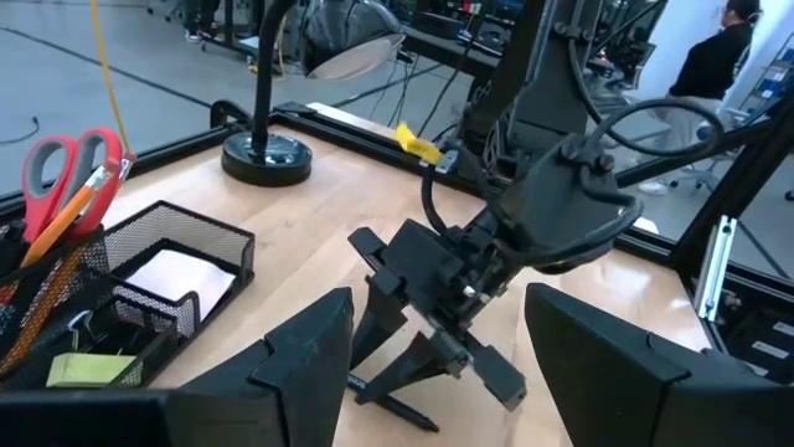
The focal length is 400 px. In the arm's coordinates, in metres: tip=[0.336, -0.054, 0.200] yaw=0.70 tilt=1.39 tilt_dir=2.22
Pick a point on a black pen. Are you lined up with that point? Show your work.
Black pen: at (392, 405)
Where the gripper would land, going straight down: below the picture
Offset right in the picture ≈ 0.038 m
Offset up in the picture ≈ 0.112 m
Picture right, in the arm's axes = (cos(yaw), sin(yaw)) = (cos(0.70), sin(0.70)) = (0.765, 0.644)
Picture up, in the arm's axes = (-sin(yaw), cos(yaw)) = (-0.644, 0.765)
Move = offset right × picture right + offset up × picture up = 0.038 × (0.765, 0.644) + 0.112 × (-0.644, 0.765) = (-0.043, 0.110) m
Goal = tip + move = (0.336, -0.054) + (-0.043, 0.110) = (0.293, 0.056) m
Distance to move = √((-0.043)² + 0.110²) = 0.118 m
Lined up (within 0.02 m)? 0.118 ≥ 0.02, so no
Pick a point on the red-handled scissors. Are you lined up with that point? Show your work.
Red-handled scissors: at (45, 199)
Where the gripper would land, going straight down: below the picture
Offset right in the picture ≈ -0.220 m
Offset up in the picture ≈ 0.145 m
Picture right, in the arm's axes = (cos(yaw), sin(yaw)) = (cos(0.70), sin(0.70)) = (0.765, 0.644)
Picture up, in the arm's axes = (-sin(yaw), cos(yaw)) = (-0.644, 0.765)
Move = offset right × picture right + offset up × picture up = -0.220 × (0.765, 0.644) + 0.145 × (-0.644, 0.765) = (-0.262, -0.031) m
Goal = tip + move = (0.336, -0.054) + (-0.262, -0.031) = (0.074, -0.085) m
Distance to move = √((-0.262)² + (-0.031)²) = 0.264 m
Lined up (within 0.02 m)? 0.264 ≥ 0.02, so no
